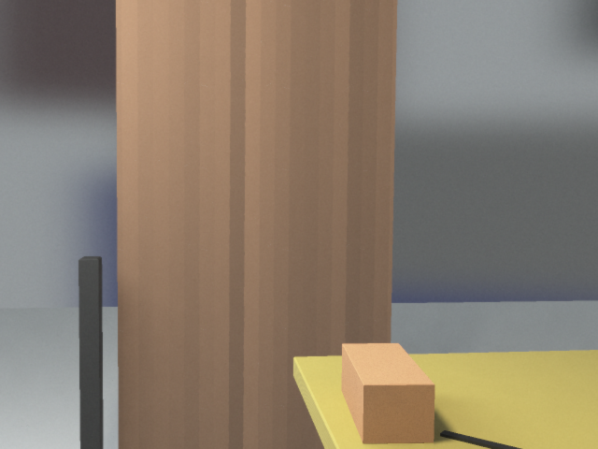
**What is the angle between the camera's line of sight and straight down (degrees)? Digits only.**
87

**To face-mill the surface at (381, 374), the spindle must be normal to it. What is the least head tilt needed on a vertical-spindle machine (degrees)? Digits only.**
0

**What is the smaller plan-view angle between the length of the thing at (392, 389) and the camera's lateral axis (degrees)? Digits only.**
87

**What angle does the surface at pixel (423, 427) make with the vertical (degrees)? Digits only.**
0

